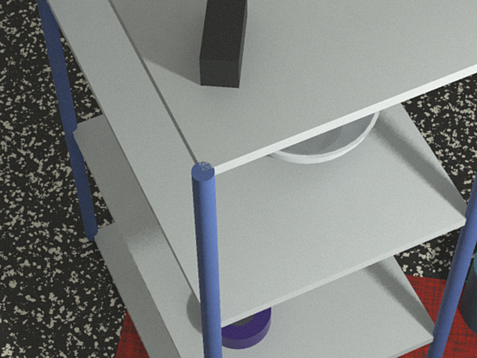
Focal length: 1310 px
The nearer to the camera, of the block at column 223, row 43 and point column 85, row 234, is the block at column 223, row 43.
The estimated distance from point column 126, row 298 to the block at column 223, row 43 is 0.7 m.
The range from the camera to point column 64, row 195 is 1.5 m.
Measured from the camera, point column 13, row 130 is 1.5 m away.
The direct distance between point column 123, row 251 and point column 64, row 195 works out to 0.1 m.
